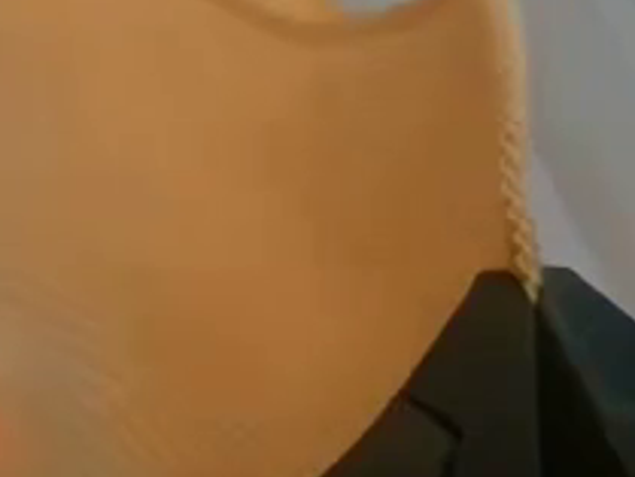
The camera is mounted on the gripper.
point (x=603, y=274) camera distance (centimeters): 21.3
camera range to point (x=551, y=71) (centimeters): 21.7
point (x=217, y=144) depth estimate (centimeters): 17.7
depth of point (x=65, y=92) (centimeters): 17.8
camera-to-point (x=308, y=1) distance (centimeters): 19.3
point (x=262, y=314) distance to camera (centimeters): 17.1
Distance (point (x=551, y=71), point (x=183, y=417)) (centimeters): 11.1
